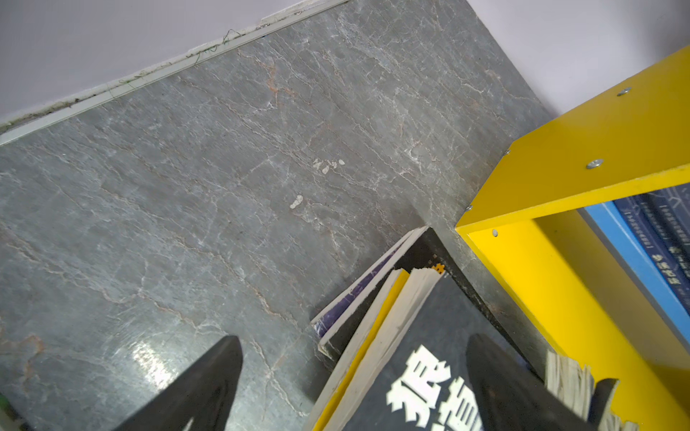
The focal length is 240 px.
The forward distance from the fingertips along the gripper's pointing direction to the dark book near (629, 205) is 0.10 metres.
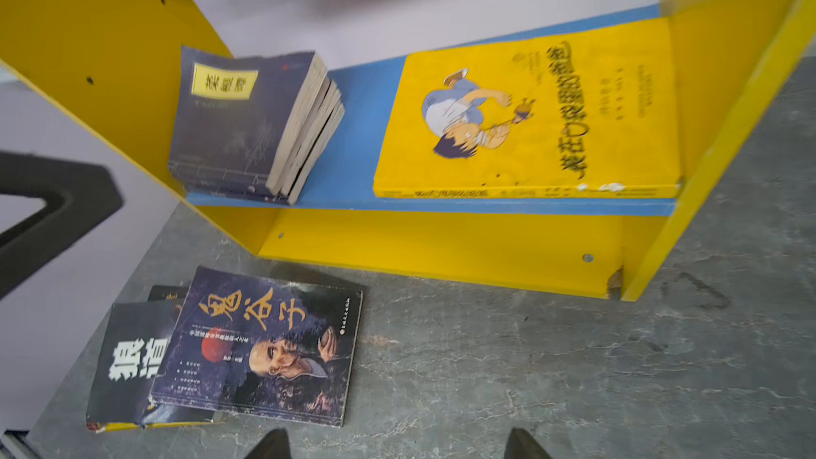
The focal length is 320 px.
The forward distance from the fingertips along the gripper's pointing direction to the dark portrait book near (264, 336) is 0.24 metres.
